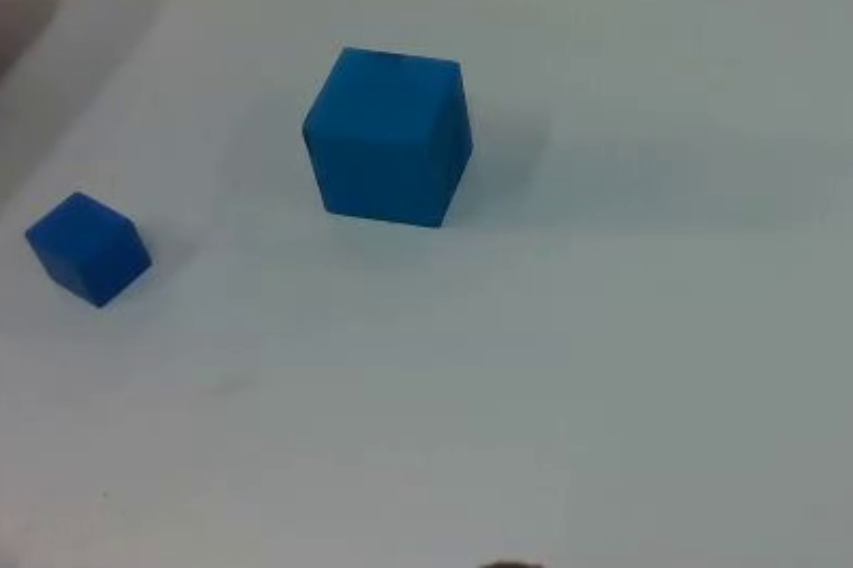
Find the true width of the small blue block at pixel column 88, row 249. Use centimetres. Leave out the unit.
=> 4
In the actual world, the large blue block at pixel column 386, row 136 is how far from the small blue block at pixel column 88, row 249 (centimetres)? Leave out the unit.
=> 12
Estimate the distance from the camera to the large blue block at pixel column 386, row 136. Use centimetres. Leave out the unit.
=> 50
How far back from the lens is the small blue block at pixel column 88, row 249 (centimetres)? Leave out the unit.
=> 50
